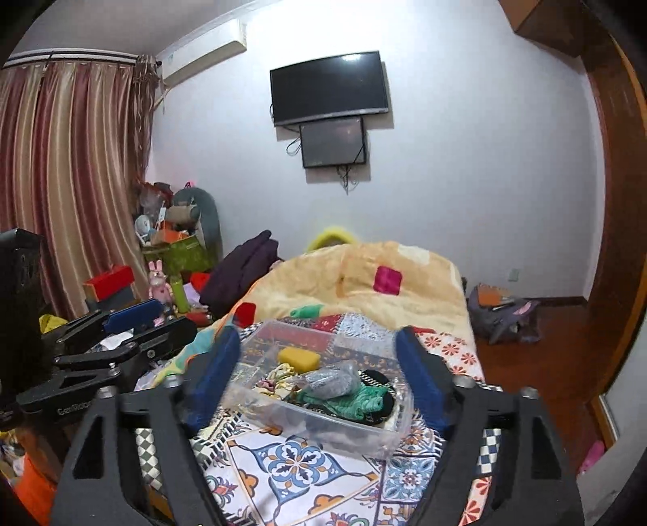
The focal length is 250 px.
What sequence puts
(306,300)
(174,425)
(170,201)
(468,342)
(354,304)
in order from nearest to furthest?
(174,425), (468,342), (354,304), (306,300), (170,201)

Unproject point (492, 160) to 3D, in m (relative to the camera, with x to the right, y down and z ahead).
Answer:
(1.090, -0.664, 1.153)

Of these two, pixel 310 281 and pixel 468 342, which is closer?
pixel 468 342

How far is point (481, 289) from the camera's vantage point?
130.1 centimetres

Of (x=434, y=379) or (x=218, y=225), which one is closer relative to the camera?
(x=434, y=379)

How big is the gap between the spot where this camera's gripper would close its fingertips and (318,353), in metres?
0.29

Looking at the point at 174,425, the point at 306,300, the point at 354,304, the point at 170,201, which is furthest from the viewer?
the point at 170,201

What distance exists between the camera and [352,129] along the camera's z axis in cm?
129.4

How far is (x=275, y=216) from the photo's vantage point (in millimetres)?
1722

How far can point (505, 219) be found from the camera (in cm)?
125.3

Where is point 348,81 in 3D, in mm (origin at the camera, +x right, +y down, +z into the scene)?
(196, -1117, 1182)

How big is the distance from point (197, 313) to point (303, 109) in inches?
51.16

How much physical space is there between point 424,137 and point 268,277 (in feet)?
3.97

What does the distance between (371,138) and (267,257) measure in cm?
96.9

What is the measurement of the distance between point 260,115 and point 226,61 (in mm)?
652

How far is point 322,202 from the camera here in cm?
159.3

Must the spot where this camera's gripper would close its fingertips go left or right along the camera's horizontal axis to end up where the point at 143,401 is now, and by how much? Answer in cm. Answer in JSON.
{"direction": "left", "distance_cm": 6.1}

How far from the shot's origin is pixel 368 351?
37.4cm

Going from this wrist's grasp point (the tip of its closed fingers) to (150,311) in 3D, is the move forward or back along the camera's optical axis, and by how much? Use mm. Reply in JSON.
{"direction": "forward", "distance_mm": 56}

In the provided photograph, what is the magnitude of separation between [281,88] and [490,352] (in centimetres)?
201.4

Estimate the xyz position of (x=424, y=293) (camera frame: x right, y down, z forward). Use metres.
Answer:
(0.335, 0.078, 0.719)

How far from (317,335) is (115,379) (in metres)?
0.34

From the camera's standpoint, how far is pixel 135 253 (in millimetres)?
1543

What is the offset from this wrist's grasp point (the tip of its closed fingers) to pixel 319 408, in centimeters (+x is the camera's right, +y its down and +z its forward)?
(0.3, 13.6, 14.7)

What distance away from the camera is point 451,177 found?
4.220 ft

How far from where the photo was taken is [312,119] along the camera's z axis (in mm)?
1340

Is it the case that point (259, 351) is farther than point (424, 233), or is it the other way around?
point (424, 233)
